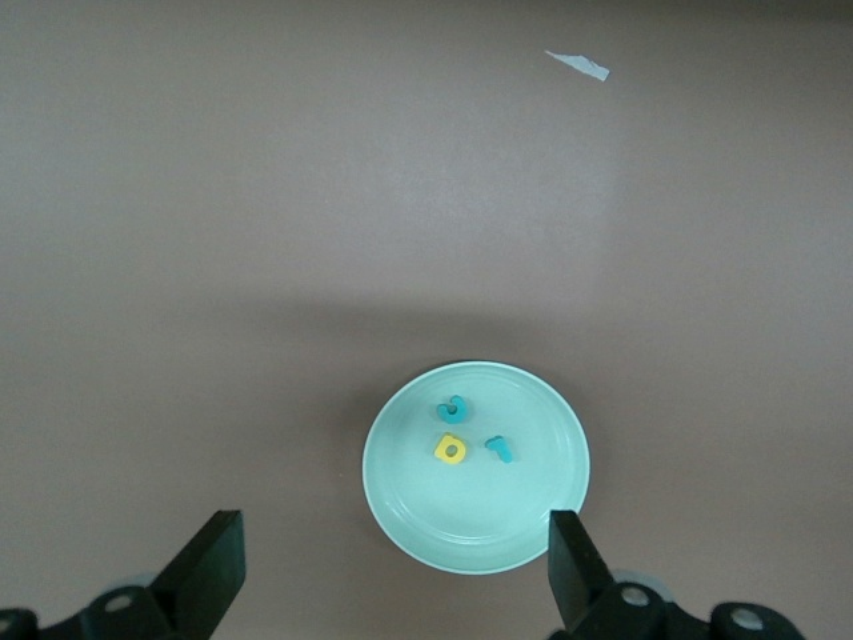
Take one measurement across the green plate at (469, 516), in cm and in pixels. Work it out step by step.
Physical span ≈ 19.6 cm
Edges: (405, 551), (543, 382)
Apparent span = √((543 - 405)² + (551 - 382)²) = 218 px
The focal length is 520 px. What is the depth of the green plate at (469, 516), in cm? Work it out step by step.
Distance = focal length · physical span / apparent span = 520 · 19.6 / 218 = 46.8 cm
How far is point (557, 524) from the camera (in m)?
0.139
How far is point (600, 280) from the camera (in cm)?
44.9
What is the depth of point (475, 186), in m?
0.438
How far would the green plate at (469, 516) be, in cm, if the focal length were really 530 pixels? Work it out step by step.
Distance = focal length · physical span / apparent span = 530 · 19.6 / 218 = 47.7 cm
